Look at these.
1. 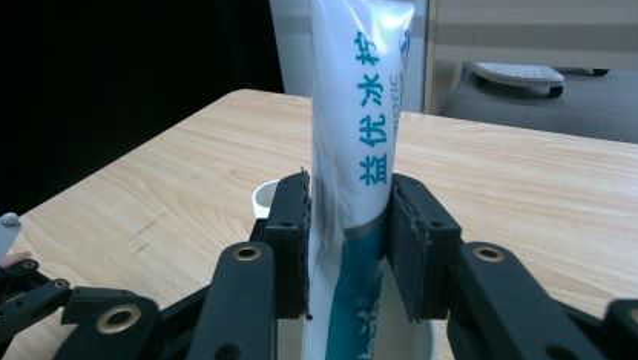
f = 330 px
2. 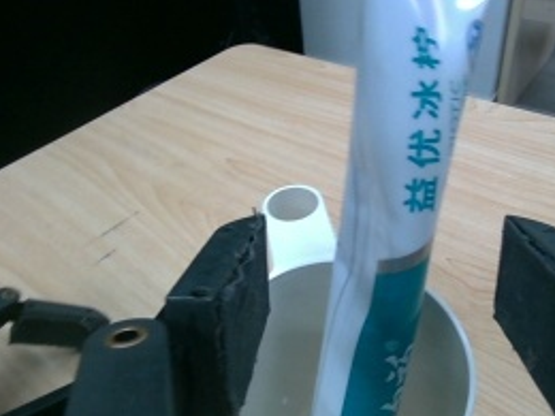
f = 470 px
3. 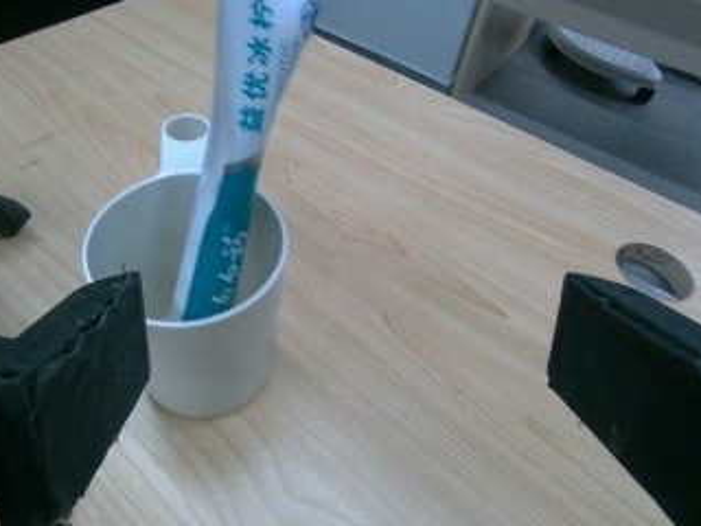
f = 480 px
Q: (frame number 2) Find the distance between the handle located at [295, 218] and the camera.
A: 0.18 m.
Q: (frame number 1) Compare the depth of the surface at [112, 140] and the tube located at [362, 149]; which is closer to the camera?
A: The tube located at [362, 149].
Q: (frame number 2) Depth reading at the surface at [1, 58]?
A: 1.22 m.
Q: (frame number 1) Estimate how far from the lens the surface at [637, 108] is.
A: 1.42 m.
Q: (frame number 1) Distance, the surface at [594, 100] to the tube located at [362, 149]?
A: 1.93 m.
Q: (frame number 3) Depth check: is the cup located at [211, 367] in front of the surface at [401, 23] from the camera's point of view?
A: Yes.
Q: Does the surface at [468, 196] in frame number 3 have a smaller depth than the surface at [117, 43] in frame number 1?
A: Yes.
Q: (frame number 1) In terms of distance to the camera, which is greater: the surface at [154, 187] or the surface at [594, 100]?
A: The surface at [594, 100].
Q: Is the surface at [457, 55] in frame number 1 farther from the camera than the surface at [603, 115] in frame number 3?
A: No.
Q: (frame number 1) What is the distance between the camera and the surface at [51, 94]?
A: 1.05 m.
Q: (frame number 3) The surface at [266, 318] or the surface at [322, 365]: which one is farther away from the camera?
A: The surface at [322, 365].
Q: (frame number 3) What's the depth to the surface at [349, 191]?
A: 0.34 m.
